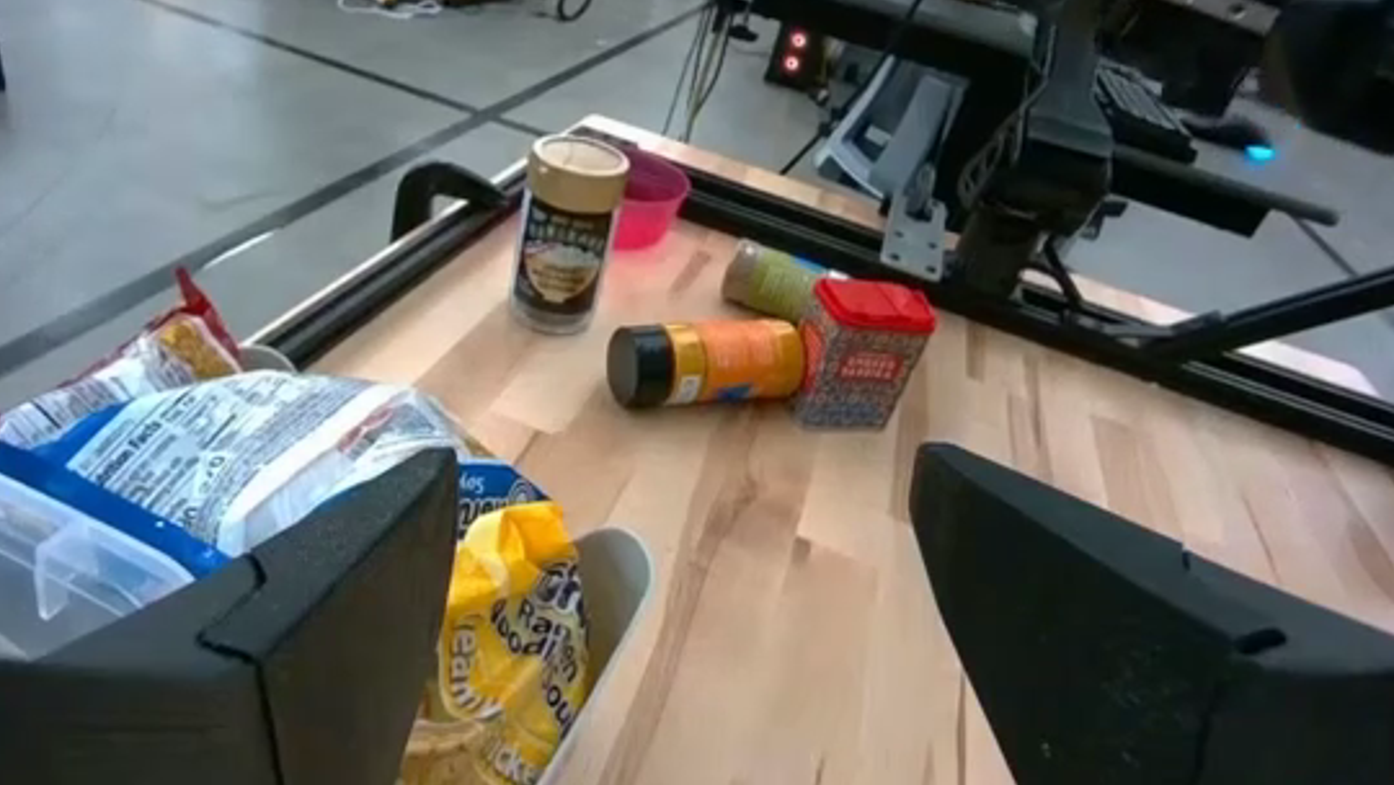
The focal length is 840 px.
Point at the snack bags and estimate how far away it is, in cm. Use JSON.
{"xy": [256, 468], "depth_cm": 24.2}
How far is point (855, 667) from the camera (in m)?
0.362
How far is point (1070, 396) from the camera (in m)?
0.596
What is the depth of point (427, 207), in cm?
61.7
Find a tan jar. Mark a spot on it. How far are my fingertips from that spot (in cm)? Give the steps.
Where the fingertips would meet: pixel (689, 479), depth ≈ 11.0 cm
Tan jar: pixel (571, 228), depth ≈ 48.9 cm
Forward = object depth − fingertip depth = 48.9 − 11.0 = 37.9 cm
Right of the fingertips ≈ -3.3 cm
Down from the fingertips ≈ -8.0 cm
Straight-line distance = √(forward² + right² + down²) = √(37.9² + (-3.3)² + (-8.0)²) = 38.9 cm
